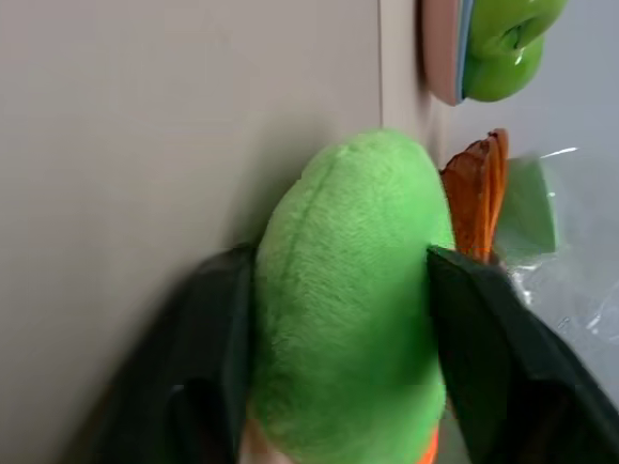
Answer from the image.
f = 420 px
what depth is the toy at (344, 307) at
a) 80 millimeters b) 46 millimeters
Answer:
a
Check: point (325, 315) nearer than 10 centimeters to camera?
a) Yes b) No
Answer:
a
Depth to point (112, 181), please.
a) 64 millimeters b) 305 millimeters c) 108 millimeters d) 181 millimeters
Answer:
a
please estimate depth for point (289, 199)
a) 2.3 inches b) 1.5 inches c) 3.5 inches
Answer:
c
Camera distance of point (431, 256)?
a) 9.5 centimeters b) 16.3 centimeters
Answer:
a
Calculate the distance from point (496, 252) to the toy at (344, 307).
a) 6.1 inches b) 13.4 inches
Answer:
b
